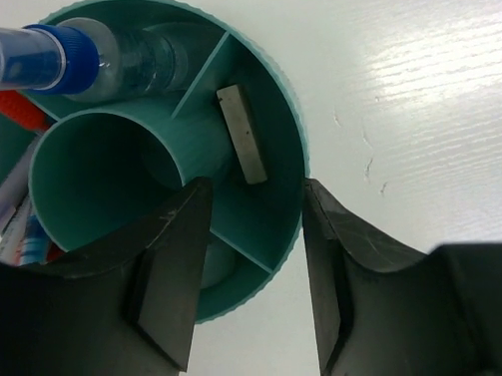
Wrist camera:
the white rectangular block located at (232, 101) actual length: 0.05 metres
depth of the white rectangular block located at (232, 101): 0.21 metres
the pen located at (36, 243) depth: 0.16 metres
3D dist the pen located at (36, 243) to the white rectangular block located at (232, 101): 0.11 metres
